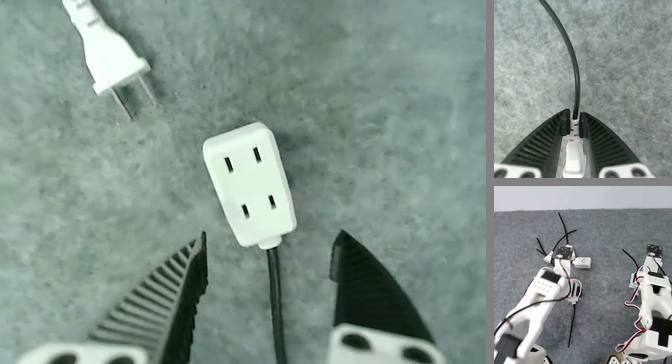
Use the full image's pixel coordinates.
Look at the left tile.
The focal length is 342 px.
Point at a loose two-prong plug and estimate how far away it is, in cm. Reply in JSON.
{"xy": [112, 65], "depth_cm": 13.9}
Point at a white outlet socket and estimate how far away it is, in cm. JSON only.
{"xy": [248, 187], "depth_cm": 14.3}
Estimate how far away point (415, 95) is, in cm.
16.5
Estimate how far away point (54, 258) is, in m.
0.162
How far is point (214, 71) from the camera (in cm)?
15.4
